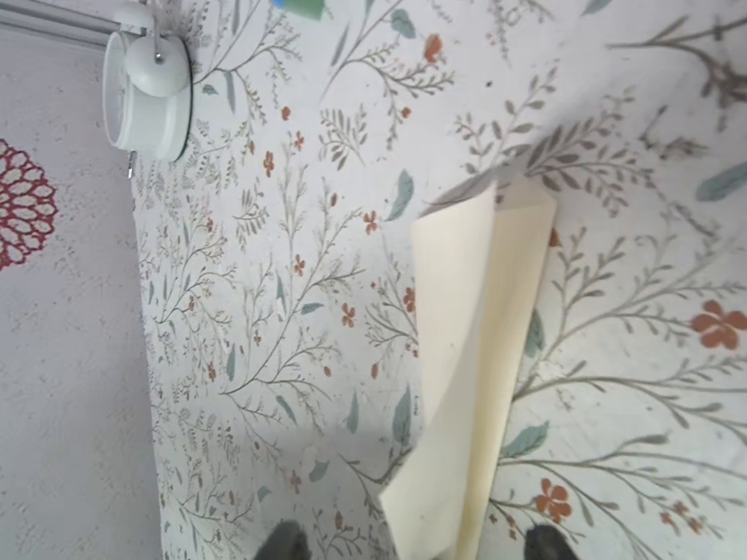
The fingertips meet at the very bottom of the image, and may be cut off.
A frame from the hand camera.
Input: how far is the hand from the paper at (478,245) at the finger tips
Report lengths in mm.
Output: 120
